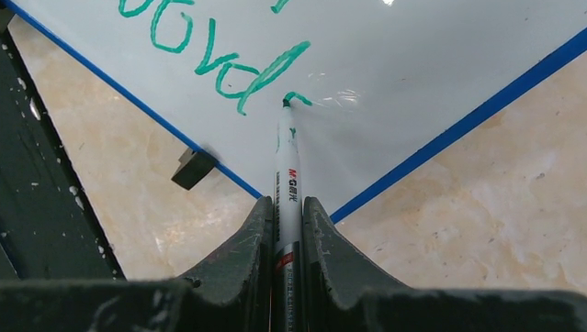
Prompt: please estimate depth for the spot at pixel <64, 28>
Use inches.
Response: 8.4 inches

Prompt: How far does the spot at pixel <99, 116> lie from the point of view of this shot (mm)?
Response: 263 millimetres

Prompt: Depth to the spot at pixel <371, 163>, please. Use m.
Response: 0.179 metres

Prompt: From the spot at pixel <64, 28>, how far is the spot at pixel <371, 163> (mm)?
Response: 179 millimetres

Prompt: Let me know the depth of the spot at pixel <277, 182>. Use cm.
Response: 14.3 centimetres

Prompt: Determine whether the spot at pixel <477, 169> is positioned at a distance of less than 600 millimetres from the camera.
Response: Yes

